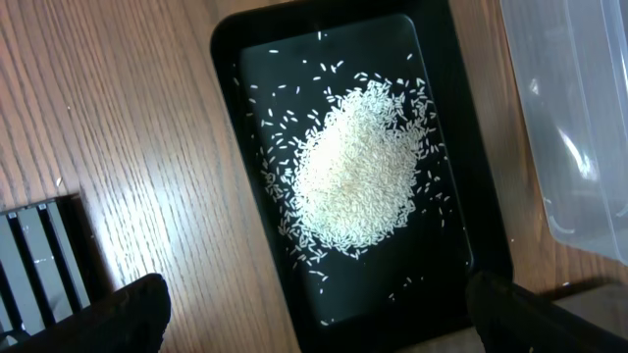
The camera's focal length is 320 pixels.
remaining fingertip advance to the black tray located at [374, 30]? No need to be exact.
23 centimetres
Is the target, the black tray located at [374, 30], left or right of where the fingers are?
Right
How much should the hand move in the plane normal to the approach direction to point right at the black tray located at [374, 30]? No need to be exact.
Right 5 centimetres, then up 6 centimetres
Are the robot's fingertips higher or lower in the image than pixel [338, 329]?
Higher
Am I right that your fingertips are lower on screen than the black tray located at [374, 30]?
Yes
